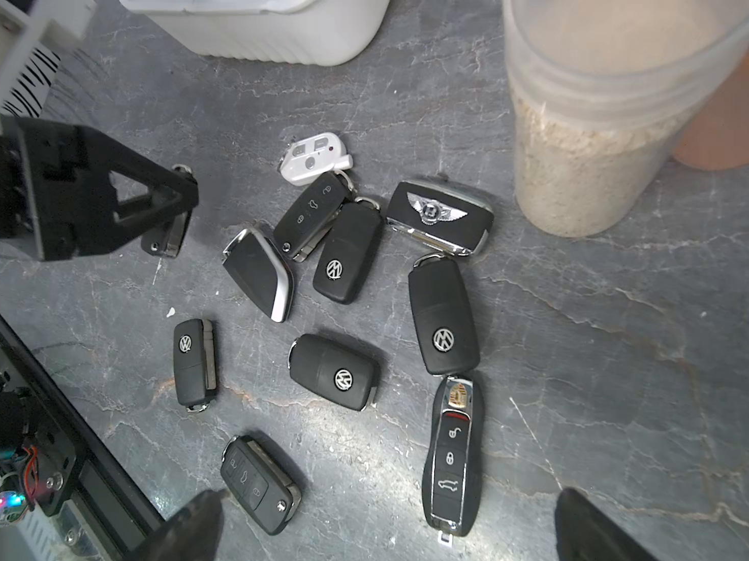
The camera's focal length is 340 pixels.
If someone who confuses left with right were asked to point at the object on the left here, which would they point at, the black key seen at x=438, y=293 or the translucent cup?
the translucent cup

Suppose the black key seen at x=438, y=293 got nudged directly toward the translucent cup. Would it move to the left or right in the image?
right

